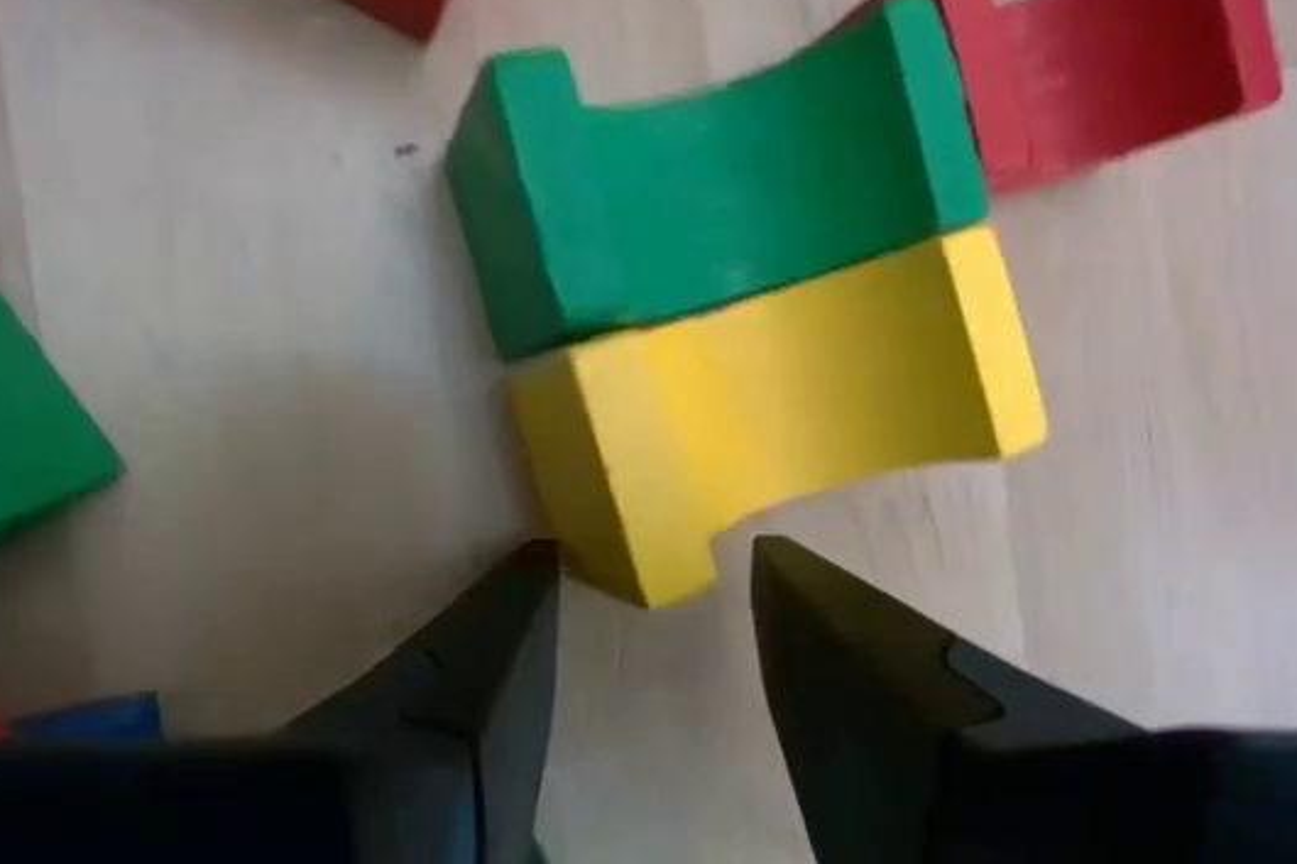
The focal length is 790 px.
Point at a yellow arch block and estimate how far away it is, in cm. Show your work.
Location: (698, 419)
Edges: (543, 498), (1028, 354)
Apparent span = √((1028 − 543)² + (498 − 354)²) = 506 px
True span ≈ 6.4 cm
Depth = focal length × true span ÷ apparent span = 790 × 6.4 ÷ 506 = 10.0 cm
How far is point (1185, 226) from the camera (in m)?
0.15
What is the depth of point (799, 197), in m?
0.10
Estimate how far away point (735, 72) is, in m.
0.12
